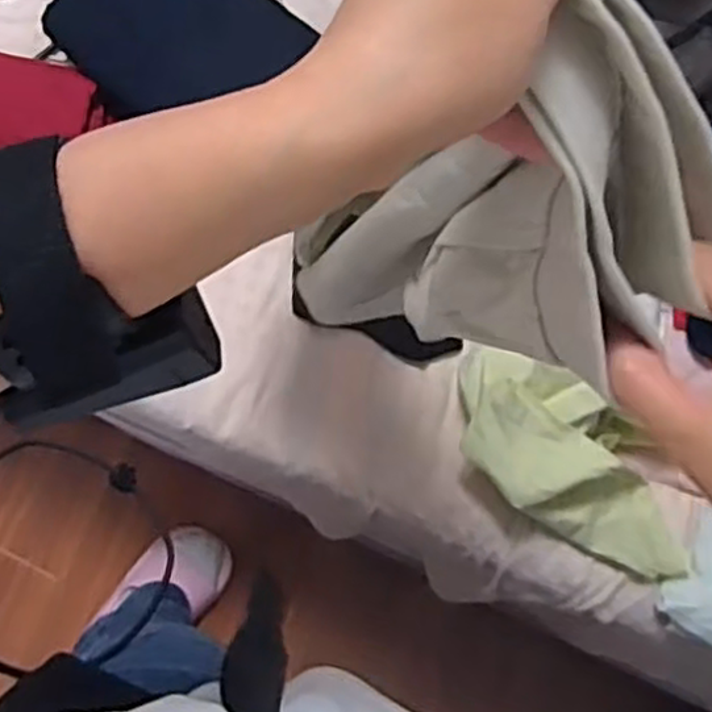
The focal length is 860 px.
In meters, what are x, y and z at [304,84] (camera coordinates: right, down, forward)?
(-0.014, -0.072, 0.221)

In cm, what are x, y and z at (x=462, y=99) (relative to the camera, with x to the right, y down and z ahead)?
(2.8, -6.8, 22.4)

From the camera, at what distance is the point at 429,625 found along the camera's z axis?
4.413ft

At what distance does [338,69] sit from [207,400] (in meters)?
0.716

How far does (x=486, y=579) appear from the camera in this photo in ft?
3.182

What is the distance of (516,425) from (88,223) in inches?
27.71

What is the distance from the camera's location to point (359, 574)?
1.365 m

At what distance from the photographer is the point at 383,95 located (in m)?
0.217

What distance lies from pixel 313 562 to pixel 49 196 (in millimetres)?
1203

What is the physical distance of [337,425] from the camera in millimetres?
915

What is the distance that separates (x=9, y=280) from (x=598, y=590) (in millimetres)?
834

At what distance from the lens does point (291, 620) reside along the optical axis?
53.30 inches

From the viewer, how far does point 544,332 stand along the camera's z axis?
35.3cm

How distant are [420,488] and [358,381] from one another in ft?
0.394

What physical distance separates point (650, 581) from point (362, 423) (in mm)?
302

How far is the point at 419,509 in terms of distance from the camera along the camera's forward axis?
36.64 inches

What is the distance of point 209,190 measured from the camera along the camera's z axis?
213 mm

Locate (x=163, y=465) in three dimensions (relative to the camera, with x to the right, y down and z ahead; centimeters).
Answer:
(-29.5, 15.7, 133.3)
